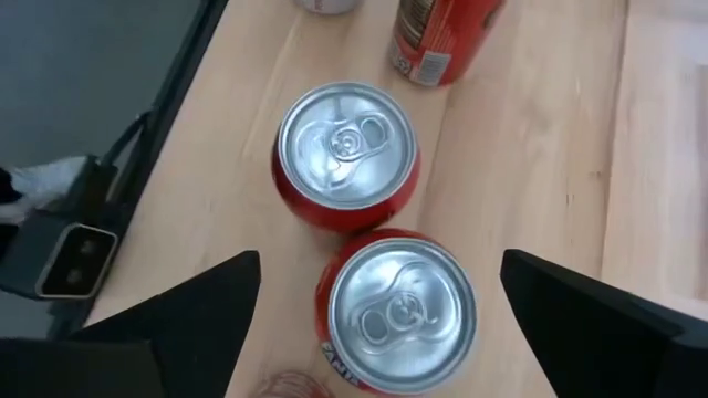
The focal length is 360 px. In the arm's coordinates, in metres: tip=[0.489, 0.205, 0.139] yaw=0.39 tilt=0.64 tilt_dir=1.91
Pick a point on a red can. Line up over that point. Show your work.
Red can: at (444, 27)
Going straight down, the gripper lands at: (377, 268)
Gap right in the image ~ 0.048 m
Gap up in the image ~ 0.151 m
Image right, in the arm's axes = (cos(yaw), sin(yaw)) = (cos(0.39), sin(0.39)) = (0.925, 0.380)
Image up, in the arm's axes = (-sin(yaw), cos(yaw)) = (-0.380, 0.925)
Move = gap right * image right + gap up * image up = 0.048 * (0.925, 0.380) + 0.151 * (-0.380, 0.925) = (-0.013, 0.158) m
Goal = tip + move = (0.489, 0.205) + (-0.013, 0.158) = (0.476, 0.363) m
Length of the move = sqrt((-0.013)**2 + 0.158**2) = 0.159 m
Already lined up (within 0.02 m)? 0.159 >= 0.02, so no
